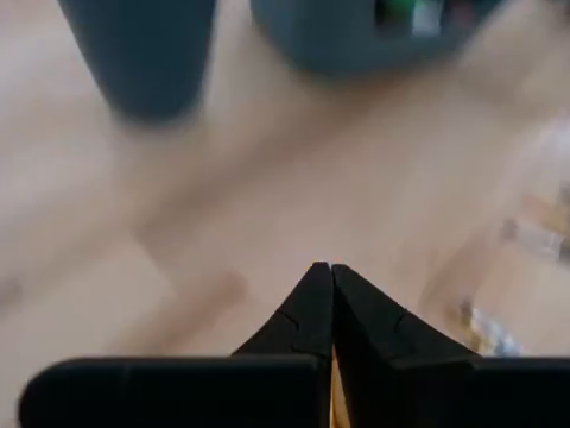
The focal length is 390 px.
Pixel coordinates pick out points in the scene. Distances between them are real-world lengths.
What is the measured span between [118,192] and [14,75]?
10.5 cm

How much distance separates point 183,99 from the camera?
0.218 meters

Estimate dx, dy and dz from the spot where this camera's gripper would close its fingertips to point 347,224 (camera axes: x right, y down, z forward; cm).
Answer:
(2.3, -1.4, 11.6)

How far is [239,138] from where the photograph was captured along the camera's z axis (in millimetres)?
242

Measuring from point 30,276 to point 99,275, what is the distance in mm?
29

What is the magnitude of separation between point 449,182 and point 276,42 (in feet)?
0.527

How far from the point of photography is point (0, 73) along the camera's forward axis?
9.16 inches

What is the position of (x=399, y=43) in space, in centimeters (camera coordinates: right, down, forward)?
(8.0, -11.9, 26.7)

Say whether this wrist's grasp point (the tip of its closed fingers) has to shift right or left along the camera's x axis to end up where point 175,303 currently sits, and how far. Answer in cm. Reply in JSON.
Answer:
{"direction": "left", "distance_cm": 6.6}

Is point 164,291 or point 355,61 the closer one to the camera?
point 164,291

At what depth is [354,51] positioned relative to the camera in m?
0.252

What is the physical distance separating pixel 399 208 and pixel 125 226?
0.520ft

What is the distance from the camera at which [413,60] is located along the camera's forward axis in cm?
30.1

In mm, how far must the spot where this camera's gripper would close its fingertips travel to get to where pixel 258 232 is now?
107

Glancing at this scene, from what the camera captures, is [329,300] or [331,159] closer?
[329,300]

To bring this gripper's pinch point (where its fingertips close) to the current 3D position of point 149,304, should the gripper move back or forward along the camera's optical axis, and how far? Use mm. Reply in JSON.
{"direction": "forward", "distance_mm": 73}

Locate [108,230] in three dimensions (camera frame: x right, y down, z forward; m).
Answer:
(-0.089, 0.008, 0.197)

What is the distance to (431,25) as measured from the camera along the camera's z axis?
0.273 metres

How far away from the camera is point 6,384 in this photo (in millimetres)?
156

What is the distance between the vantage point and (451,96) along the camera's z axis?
30.3cm

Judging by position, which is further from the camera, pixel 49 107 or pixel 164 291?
pixel 49 107

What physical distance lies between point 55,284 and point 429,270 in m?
0.194

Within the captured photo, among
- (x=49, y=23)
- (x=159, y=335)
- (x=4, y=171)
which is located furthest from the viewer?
(x=49, y=23)

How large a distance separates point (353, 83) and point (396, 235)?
0.127 m

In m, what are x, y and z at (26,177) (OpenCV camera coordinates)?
(-0.134, -0.019, 0.202)

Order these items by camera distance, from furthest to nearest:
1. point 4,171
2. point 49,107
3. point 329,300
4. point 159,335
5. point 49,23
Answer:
point 49,23 > point 49,107 > point 4,171 > point 159,335 > point 329,300

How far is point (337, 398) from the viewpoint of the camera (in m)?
0.174
